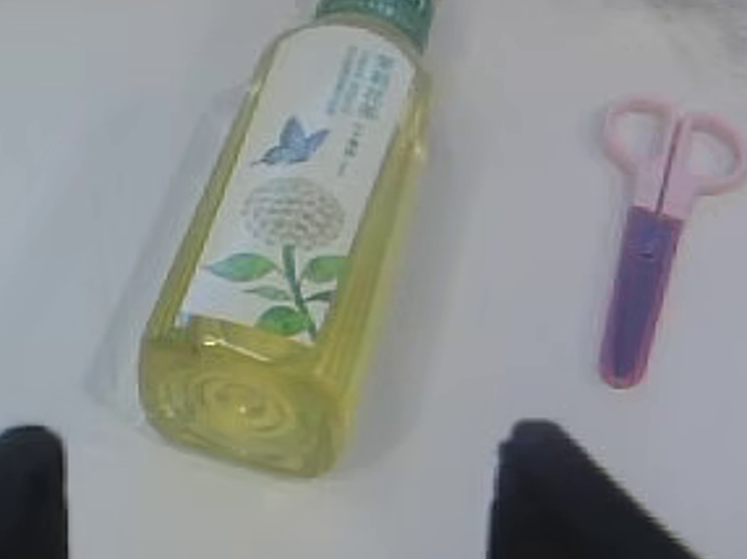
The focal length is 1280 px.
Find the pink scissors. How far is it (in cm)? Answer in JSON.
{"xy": [667, 184], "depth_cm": 45.0}
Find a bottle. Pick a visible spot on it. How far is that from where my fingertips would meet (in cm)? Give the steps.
Where the fingertips would meet: at (278, 513), depth ≈ 12.0 cm
Bottle: at (262, 327), depth ≈ 33.4 cm
Forward = object depth - fingertip depth = 33.4 - 12.0 = 21.4 cm
Right of the fingertips ≈ 0.0 cm
Down from the fingertips ≈ 0.8 cm
Distance = √(forward² + right² + down²) = √(21.4² + 0.0² + 0.8²) = 21.4 cm
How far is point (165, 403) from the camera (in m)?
0.358
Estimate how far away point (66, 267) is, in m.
0.416
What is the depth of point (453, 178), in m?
0.450
